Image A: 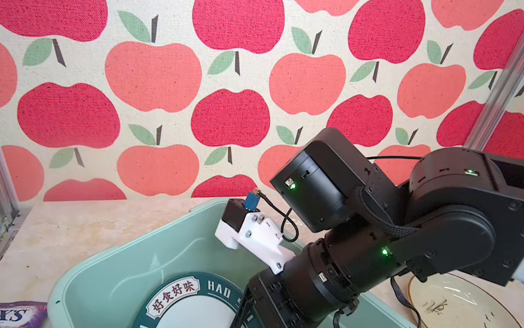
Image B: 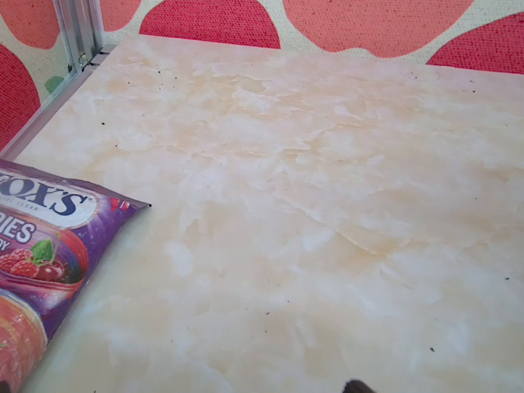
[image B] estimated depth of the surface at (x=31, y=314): 13.5 cm
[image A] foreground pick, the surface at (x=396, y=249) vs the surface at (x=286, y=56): the surface at (x=396, y=249)
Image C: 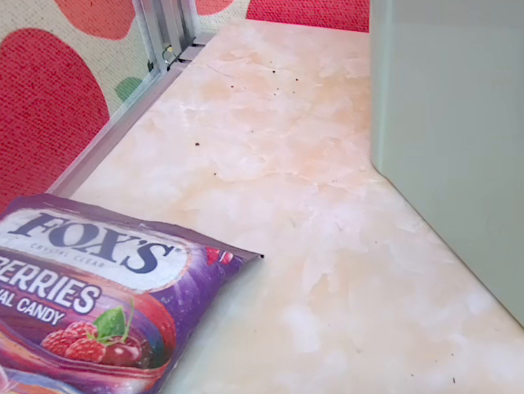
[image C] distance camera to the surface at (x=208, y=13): 47.2 cm
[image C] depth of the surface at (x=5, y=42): 33.2 cm
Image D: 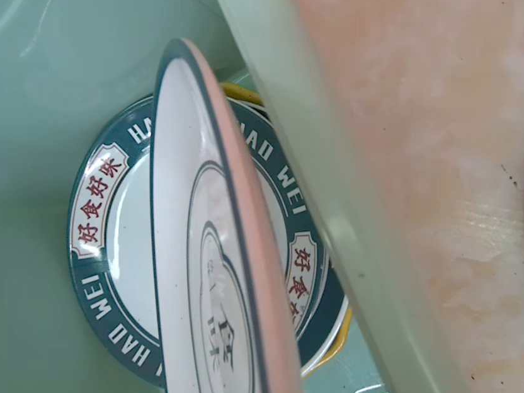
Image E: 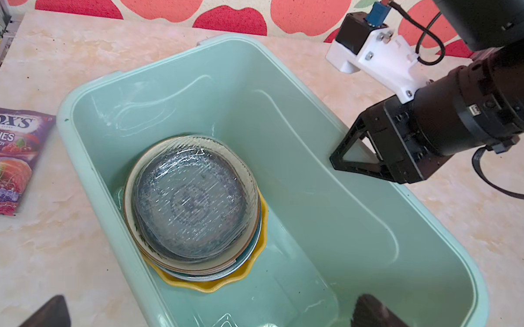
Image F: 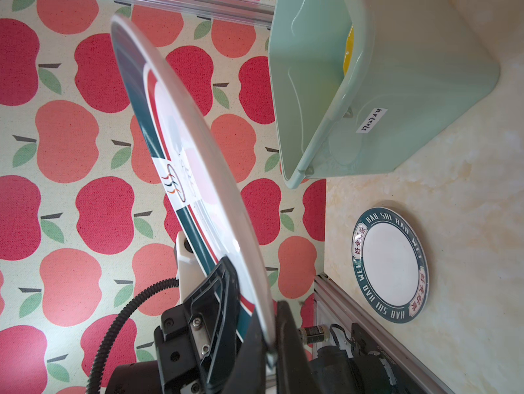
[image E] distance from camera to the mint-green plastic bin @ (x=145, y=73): 29.6 cm
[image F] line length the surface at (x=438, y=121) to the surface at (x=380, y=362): 38.6 cm
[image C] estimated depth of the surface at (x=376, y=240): 23.6 cm
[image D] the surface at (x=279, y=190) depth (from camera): 25.0 cm
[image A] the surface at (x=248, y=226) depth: 30.5 cm
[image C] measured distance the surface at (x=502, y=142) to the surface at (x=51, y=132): 32.2 cm
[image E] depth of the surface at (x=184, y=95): 36.5 cm
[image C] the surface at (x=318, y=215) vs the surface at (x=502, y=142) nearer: the surface at (x=502, y=142)
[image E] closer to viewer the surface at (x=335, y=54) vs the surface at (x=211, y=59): the surface at (x=335, y=54)
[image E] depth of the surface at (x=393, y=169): 26.9 cm
